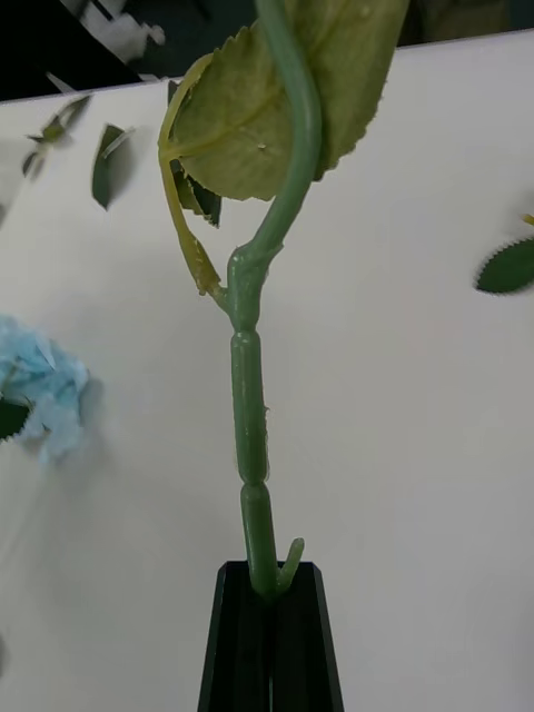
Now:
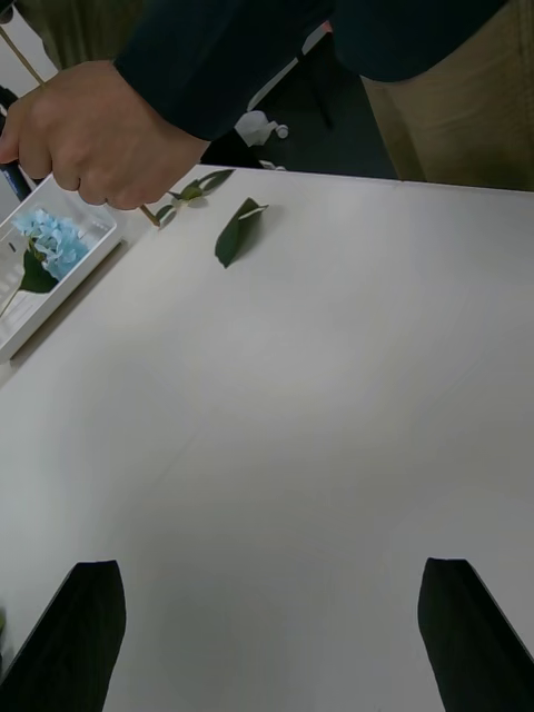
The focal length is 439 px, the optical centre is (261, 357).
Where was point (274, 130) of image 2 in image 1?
[149, 36]
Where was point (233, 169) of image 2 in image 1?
[90, 94]
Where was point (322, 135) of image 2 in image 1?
[201, 31]
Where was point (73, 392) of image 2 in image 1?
out of view
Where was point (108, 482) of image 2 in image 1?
[42, 458]
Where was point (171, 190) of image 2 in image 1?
[33, 134]
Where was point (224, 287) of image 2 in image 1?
[108, 232]
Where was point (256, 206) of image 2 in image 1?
[120, 132]
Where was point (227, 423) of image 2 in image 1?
[139, 372]
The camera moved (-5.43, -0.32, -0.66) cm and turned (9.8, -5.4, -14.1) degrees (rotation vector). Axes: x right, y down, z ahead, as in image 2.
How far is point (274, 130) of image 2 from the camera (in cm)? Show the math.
In image 1: (149, 36)
Lens distortion: too large to triangulate
Depth by eye ≈ 248.1 cm
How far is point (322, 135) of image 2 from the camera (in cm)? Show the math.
In image 1: (201, 31)
Lens distortion: too large to triangulate
Depth by eye ≈ 220.3 cm
